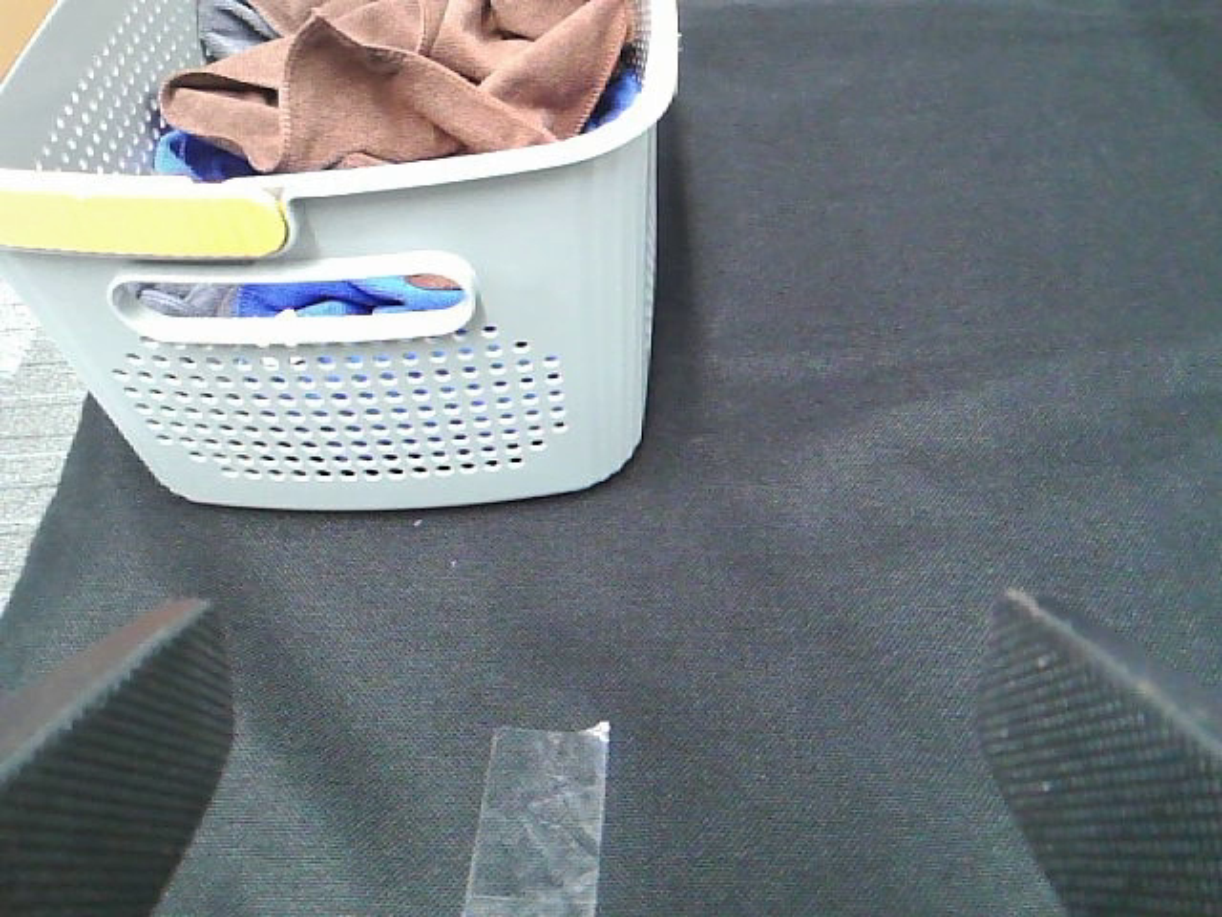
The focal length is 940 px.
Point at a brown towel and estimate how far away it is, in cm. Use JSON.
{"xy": [411, 79], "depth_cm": 43.4}
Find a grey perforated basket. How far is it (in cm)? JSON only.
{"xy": [384, 402], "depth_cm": 36.1}
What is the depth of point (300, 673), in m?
0.38
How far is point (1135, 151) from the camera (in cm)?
56.5
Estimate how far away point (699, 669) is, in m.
0.37
